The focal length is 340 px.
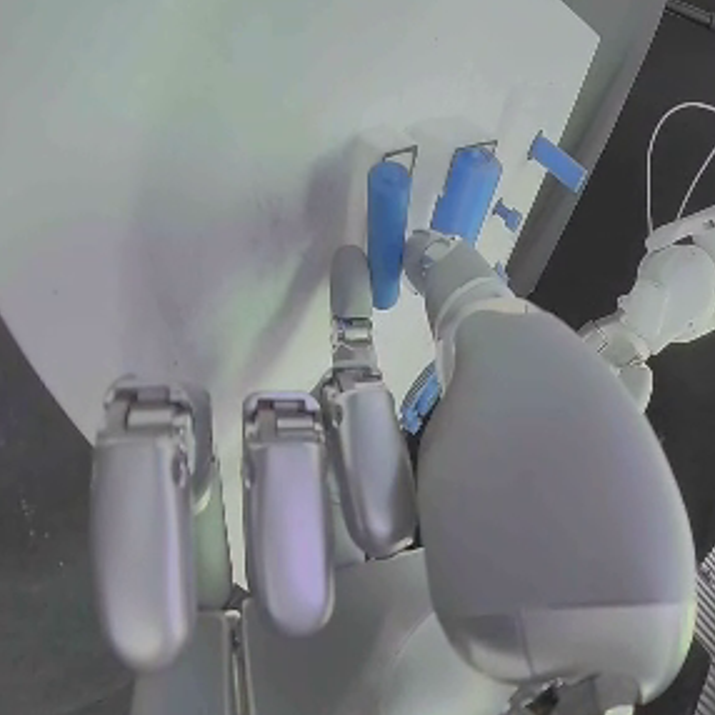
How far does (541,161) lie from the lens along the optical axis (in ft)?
0.661

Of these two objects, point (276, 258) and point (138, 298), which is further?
point (276, 258)

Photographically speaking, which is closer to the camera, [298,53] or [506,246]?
[298,53]

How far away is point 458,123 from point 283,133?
93 millimetres

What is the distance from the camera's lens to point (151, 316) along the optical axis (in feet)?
0.295

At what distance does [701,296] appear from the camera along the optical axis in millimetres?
236

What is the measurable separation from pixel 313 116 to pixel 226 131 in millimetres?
28

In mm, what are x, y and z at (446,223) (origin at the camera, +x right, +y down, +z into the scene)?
(39, -49, 145)

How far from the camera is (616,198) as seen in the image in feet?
1.634

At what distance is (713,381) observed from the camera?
573mm

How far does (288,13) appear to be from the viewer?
0.219 ft

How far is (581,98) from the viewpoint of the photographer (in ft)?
0.811

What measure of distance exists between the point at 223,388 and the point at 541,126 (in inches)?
9.77

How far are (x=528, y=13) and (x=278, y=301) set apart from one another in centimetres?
16.6

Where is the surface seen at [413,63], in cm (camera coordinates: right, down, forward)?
(1.7, -8.4, 10.2)

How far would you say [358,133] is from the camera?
10.7 centimetres

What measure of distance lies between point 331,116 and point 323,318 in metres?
0.076

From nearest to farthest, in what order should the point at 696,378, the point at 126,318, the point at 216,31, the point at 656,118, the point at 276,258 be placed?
the point at 216,31
the point at 126,318
the point at 276,258
the point at 656,118
the point at 696,378

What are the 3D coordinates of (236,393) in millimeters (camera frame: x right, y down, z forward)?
(-51, 12, 138)

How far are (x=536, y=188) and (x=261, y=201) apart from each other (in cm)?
28.5

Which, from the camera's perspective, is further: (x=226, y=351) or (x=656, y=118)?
(x=656, y=118)

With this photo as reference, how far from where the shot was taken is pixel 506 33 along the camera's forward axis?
0.121m

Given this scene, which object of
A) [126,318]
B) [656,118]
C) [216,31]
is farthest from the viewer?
[656,118]
